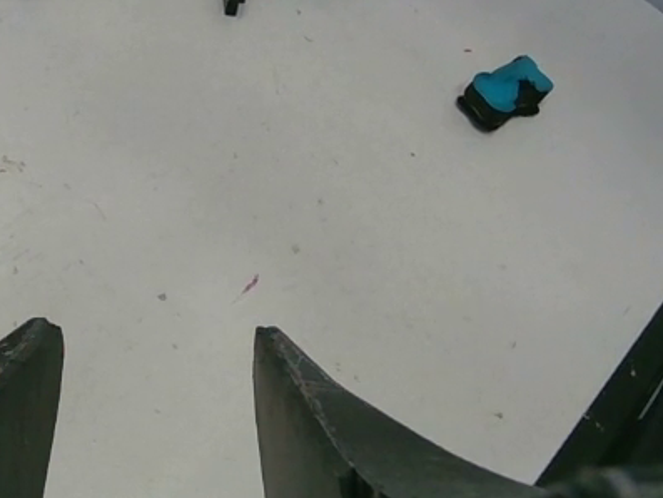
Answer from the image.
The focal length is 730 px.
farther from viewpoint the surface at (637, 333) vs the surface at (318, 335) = surface at (637, 333)
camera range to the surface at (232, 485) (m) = 0.377
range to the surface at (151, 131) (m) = 0.472
